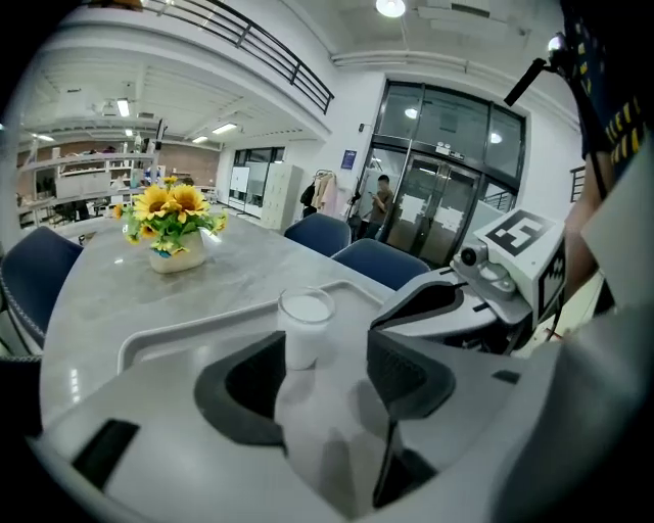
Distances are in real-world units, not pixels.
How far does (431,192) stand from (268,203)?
4095mm

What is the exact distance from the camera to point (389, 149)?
2969 mm

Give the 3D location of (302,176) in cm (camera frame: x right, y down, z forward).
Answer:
(-64.1, -221.2, 384.8)

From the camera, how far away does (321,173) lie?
322.8 cm

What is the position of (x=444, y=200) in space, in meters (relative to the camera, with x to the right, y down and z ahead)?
(2.498, -1.225, 2.714)

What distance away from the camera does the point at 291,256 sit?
46.0 cm

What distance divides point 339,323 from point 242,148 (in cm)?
730.9

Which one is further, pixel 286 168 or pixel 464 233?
pixel 286 168

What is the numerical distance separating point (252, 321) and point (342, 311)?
151mm

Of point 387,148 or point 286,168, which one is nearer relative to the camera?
point 387,148

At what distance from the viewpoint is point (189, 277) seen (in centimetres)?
24.8

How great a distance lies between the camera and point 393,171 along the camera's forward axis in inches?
120.73

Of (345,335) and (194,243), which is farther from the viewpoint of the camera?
(194,243)

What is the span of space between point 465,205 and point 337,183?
9.359 feet

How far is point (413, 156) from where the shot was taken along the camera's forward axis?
109.22 inches

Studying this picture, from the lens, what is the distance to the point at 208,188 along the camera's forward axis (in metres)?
5.486

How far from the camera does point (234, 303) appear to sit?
0.756 ft
